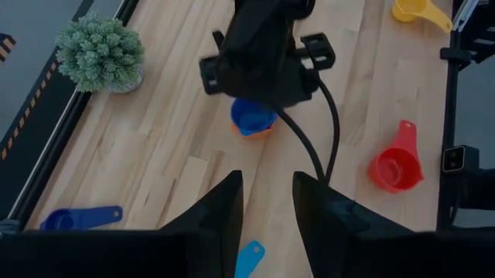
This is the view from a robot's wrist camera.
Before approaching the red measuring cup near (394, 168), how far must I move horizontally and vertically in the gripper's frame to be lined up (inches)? 10.2 in to the right, then 5.9 in down
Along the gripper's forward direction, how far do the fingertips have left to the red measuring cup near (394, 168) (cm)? 32.2 cm
